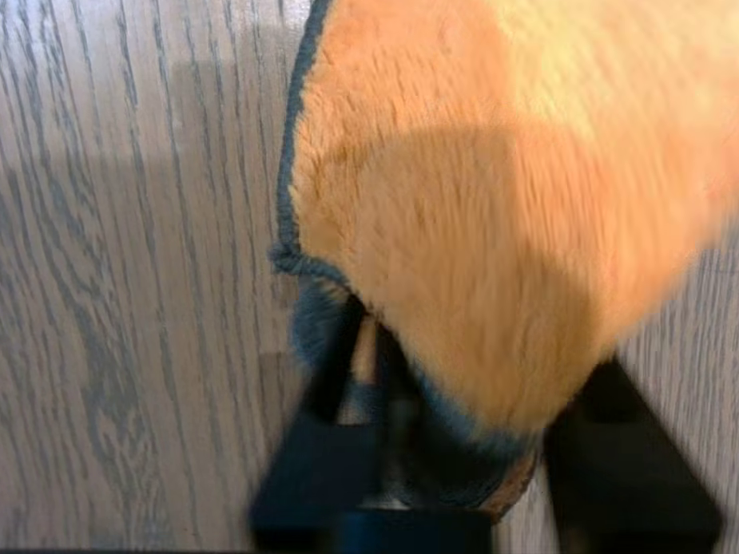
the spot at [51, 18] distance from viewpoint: 17 centimetres
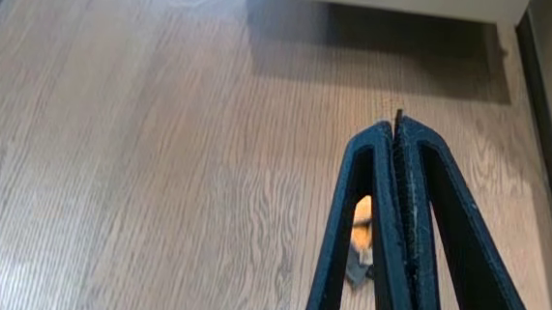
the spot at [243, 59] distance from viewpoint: 105 centimetres
